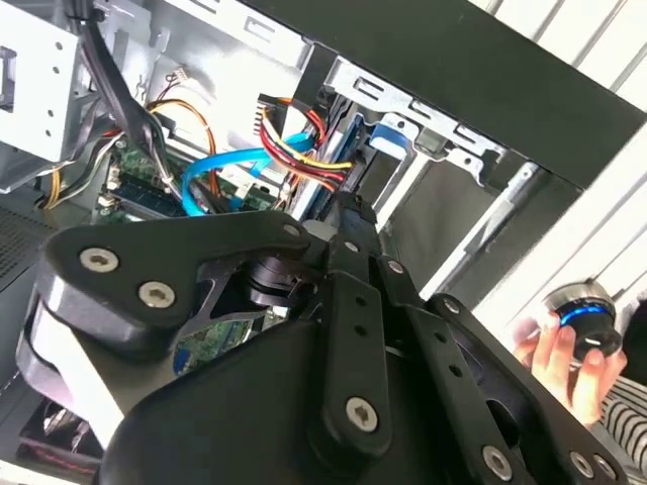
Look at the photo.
how far away is the surface at [234, 185] from the camera in this shot
[centimeters] -> 30.9 centimetres
For this image, determine the depth of the surface at [394, 426]. [centimeters] -> 7.2 centimetres
I need the actual distance from the surface at [298, 43] to the surface at [579, 213], not the on-screen one. [centimeters] -> 33.7 centimetres
Which sits further from the lens, the surface at [579, 213] or the surface at [341, 387]? -> the surface at [579, 213]
How far is the surface at [341, 387] from the surface at [131, 201]? [centimeters] -> 31.3 centimetres
how far is it the surface at [394, 426] to the surface at [234, 185]
[centimeters] -> 26.2 centimetres
